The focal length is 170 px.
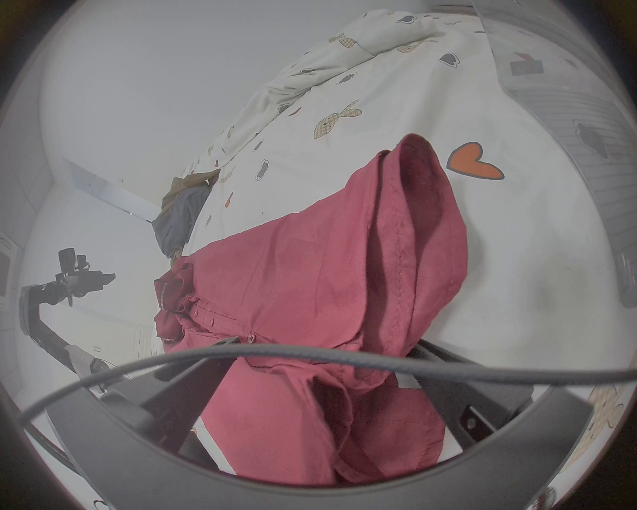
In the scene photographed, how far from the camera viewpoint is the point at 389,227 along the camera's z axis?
0.062 meters

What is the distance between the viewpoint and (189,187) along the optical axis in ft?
1.939

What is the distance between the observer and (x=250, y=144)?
494 mm

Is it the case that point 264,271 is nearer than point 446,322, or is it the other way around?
point 446,322

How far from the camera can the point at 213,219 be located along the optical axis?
423 millimetres

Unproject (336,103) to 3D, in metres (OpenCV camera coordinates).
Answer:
(0.031, -0.249, 0.224)

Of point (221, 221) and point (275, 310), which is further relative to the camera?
point (221, 221)

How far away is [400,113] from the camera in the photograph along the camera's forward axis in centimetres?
13.1

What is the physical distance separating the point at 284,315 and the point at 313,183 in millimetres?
135

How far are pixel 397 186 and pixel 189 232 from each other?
0.761 meters

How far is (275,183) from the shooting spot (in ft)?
0.780

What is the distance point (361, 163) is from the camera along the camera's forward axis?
0.143 meters

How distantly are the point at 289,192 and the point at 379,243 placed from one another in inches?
6.56

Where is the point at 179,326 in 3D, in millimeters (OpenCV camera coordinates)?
(-292, 150, 289)

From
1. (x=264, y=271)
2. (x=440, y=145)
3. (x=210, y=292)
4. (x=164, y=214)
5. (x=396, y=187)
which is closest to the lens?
(x=396, y=187)

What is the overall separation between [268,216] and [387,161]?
0.581 ft

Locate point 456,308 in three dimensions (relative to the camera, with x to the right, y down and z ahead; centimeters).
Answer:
(6.9, 2.6, 6.9)

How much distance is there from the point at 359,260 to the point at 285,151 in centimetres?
27.7

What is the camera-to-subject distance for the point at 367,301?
6.2 cm

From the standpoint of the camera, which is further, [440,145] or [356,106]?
[356,106]

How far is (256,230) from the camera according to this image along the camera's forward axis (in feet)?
0.592

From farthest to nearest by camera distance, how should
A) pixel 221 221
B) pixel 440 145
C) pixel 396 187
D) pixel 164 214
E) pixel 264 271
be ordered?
pixel 164 214
pixel 221 221
pixel 264 271
pixel 440 145
pixel 396 187

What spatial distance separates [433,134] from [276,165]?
237mm
